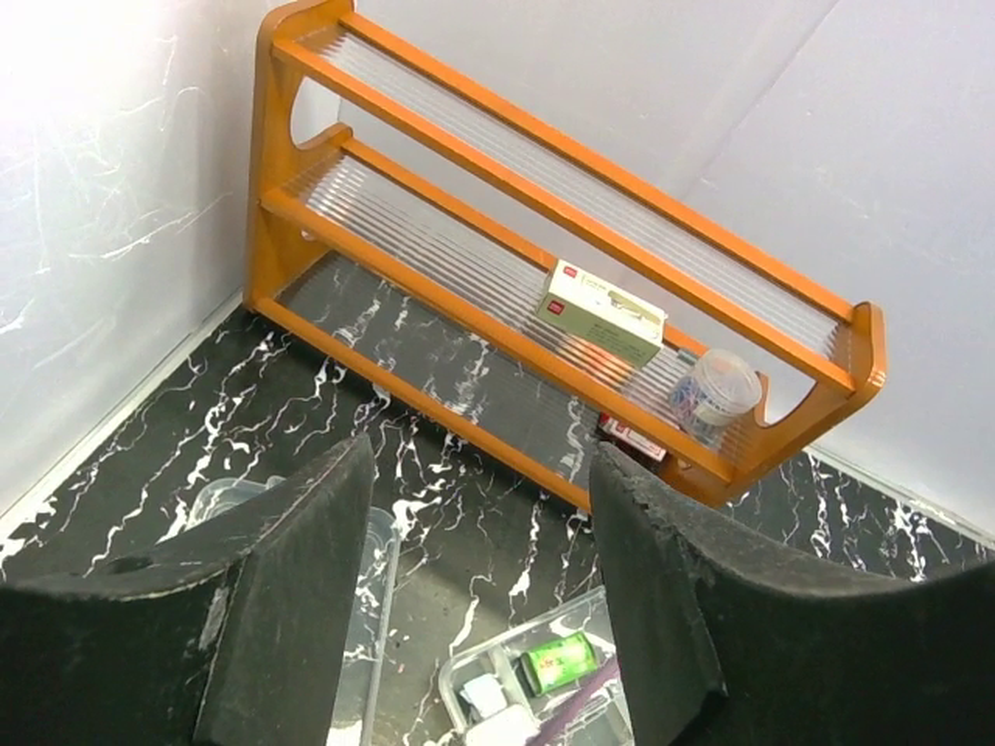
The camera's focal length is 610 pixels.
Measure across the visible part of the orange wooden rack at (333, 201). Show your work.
Actual size ≈ 48.5 cm
Edge pixels: (253, 132), (798, 448)
Size in the image = √((798 − 253)² + (448 − 132)²) = 630 px
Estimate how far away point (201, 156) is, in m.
0.492
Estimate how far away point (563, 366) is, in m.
0.520
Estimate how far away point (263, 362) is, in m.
0.610
